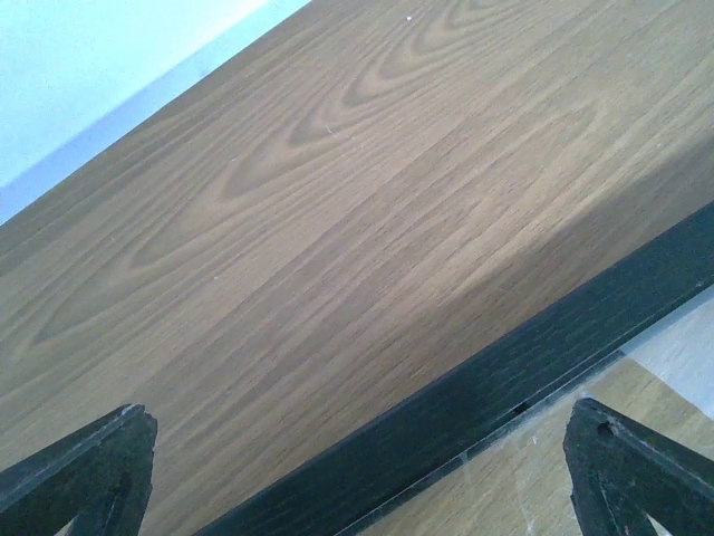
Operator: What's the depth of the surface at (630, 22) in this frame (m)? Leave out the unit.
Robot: 0.191
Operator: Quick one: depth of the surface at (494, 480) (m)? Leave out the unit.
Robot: 0.137
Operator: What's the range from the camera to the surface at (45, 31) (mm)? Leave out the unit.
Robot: 175
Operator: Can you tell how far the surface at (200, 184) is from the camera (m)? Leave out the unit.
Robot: 0.186
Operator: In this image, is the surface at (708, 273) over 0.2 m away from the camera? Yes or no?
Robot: no
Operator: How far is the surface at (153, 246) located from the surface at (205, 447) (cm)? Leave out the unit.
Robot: 8.2
